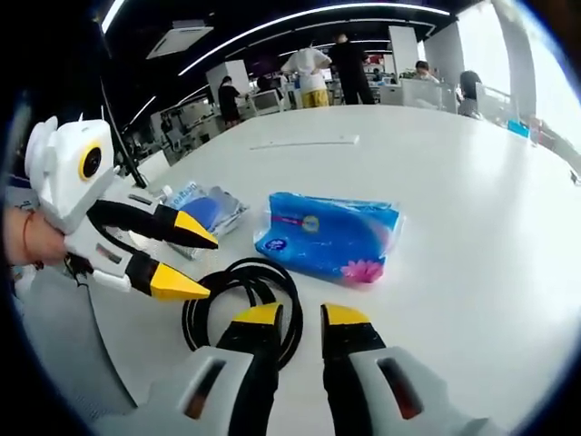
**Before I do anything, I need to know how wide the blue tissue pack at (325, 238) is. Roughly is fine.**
8 cm

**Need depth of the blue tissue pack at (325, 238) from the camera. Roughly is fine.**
19 cm

